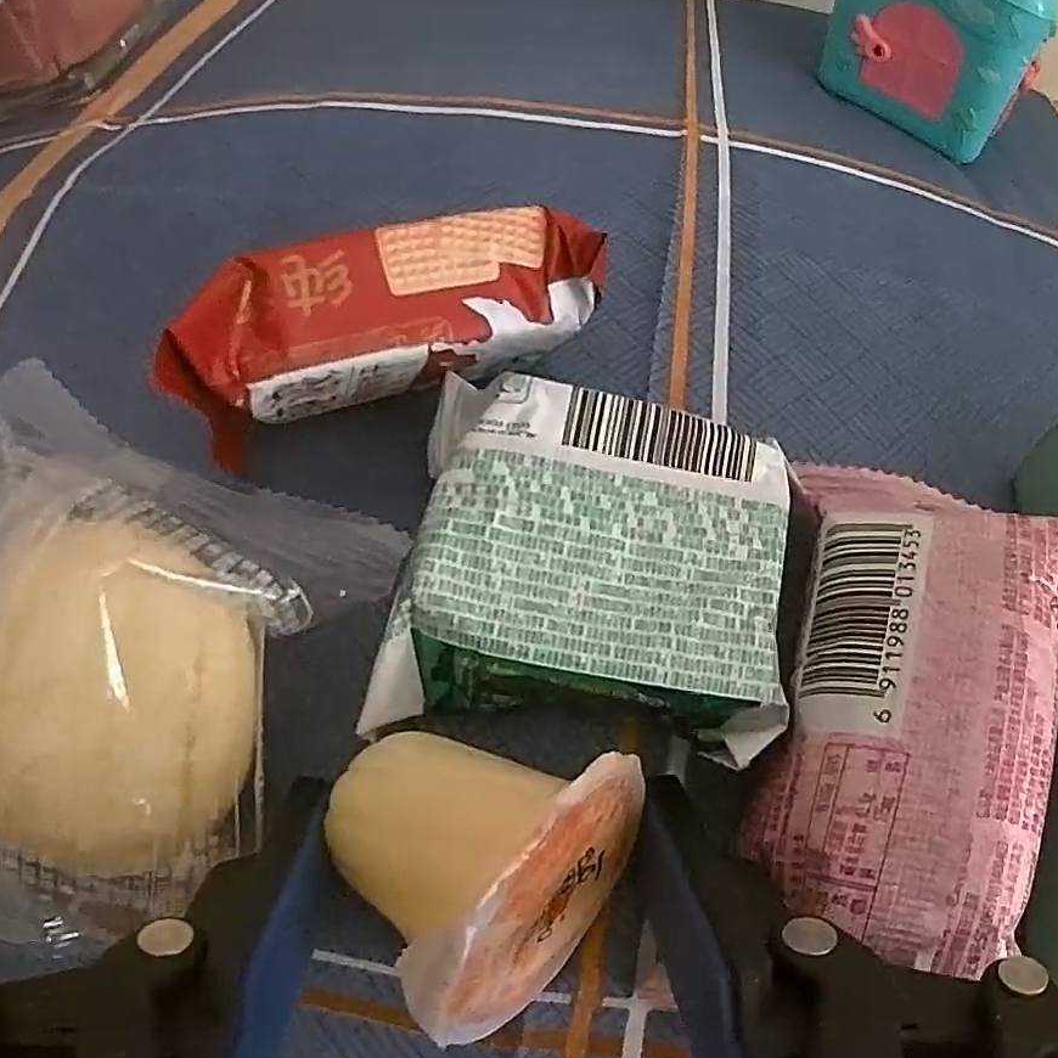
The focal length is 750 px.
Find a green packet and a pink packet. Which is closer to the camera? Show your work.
Green packet: at (586, 579), depth: about 11.0 cm
Pink packet: at (928, 715), depth: about 8.7 cm
Compare the depths: 8.7 < 11.0
Closer: pink packet
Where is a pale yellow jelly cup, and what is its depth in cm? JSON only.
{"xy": [477, 847], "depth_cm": 8.7}
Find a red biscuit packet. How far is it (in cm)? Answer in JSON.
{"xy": [382, 311], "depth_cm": 11.5}
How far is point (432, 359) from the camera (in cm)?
12.3
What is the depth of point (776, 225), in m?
0.170
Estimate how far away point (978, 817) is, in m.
0.077
